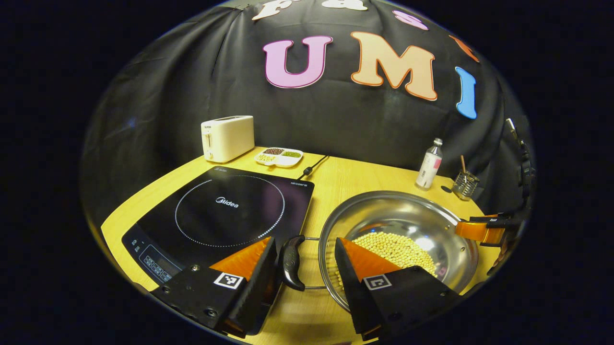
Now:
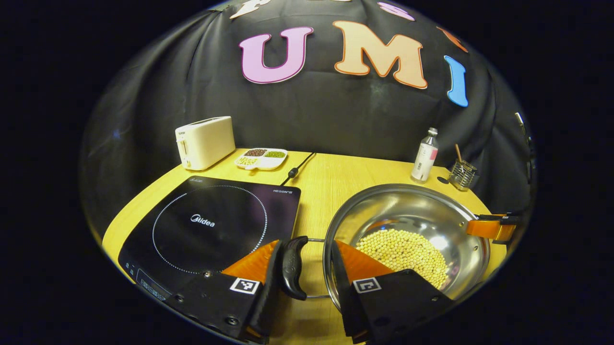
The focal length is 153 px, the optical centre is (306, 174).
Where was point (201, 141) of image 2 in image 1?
[225, 136]
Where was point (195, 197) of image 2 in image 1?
[220, 183]
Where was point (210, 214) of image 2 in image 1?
[234, 198]
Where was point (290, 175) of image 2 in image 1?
[305, 173]
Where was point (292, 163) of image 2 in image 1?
[307, 163]
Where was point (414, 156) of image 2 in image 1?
[419, 165]
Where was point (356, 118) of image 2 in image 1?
[369, 125]
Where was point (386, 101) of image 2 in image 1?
[397, 112]
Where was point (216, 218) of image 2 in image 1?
[240, 201]
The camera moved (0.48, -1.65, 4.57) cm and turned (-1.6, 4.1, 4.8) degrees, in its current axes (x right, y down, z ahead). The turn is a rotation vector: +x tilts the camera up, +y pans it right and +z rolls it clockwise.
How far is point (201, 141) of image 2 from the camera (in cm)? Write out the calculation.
Match in image 1: (225, 136)
Lens distortion: too large to triangulate
Depth ≈ 37.6 cm
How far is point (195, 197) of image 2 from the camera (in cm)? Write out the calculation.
Match in image 1: (220, 183)
Lens distortion: too large to triangulate
Depth ≈ 22.6 cm
